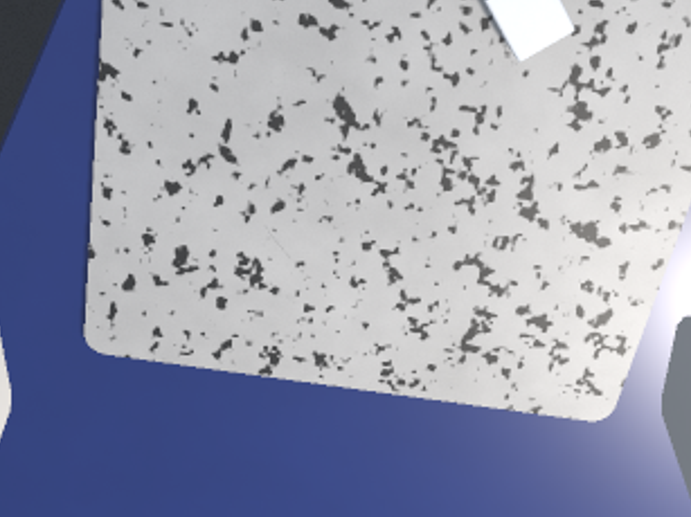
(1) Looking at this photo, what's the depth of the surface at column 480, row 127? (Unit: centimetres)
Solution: Roughly 39.8cm.
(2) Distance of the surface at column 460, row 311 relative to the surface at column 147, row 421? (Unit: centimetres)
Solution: Roughly 17.2cm.
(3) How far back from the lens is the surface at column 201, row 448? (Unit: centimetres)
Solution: Roughly 48.3cm.
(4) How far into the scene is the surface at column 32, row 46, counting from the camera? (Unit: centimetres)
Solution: Roughly 105.0cm.
